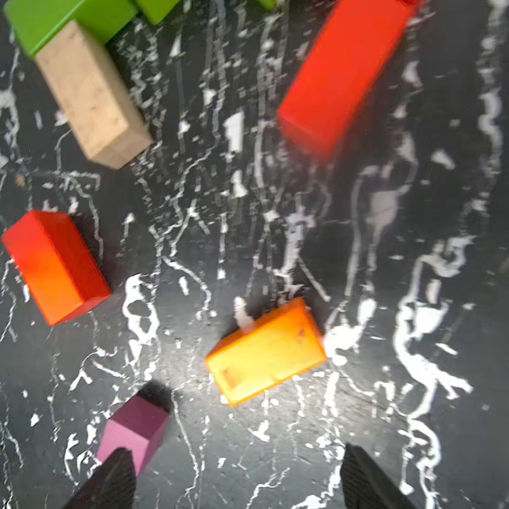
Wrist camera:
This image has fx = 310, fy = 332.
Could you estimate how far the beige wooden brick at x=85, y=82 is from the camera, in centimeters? 16.7 centimeters
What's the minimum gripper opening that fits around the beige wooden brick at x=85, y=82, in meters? 0.036 meters
